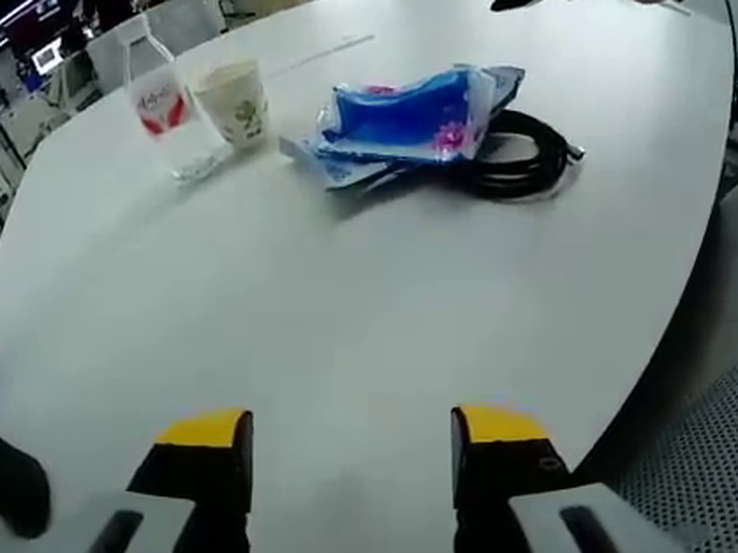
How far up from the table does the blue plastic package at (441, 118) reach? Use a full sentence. In this pose, the height of the blue plastic package at (441, 118) is 3 inches.
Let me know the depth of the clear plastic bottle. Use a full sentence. The distance from the camera to the clear plastic bottle is 12 inches.
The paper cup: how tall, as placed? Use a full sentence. The paper cup rises 3 inches from the table.
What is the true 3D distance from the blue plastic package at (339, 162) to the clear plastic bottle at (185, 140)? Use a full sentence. The Euclidean distance from the blue plastic package at (339, 162) to the clear plastic bottle at (185, 140) measures 6 inches.
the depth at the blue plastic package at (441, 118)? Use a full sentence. The estimated depth of the blue plastic package at (441, 118) from the camera is 11 inches.
